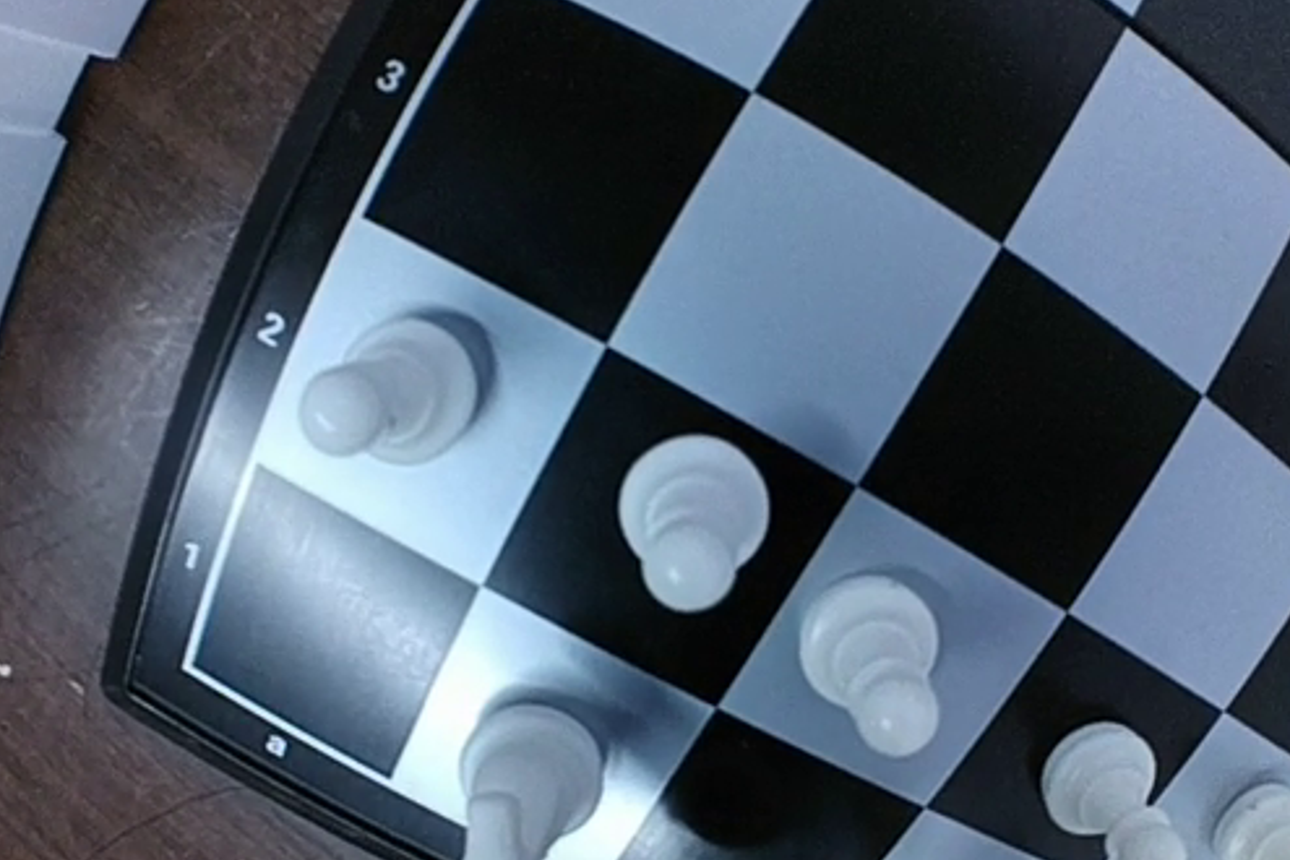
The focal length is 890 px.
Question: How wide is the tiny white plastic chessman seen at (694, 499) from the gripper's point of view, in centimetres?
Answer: 1.6 cm

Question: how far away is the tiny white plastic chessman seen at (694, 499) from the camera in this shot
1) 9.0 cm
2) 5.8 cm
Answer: 1)

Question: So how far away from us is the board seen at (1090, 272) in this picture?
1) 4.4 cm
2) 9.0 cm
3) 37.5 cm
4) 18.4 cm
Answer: 2)

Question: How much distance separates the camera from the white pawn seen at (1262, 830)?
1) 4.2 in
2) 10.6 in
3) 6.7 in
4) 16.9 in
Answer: 1)

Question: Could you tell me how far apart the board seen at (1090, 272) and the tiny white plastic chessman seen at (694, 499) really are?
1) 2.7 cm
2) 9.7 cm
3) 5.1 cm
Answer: 3)

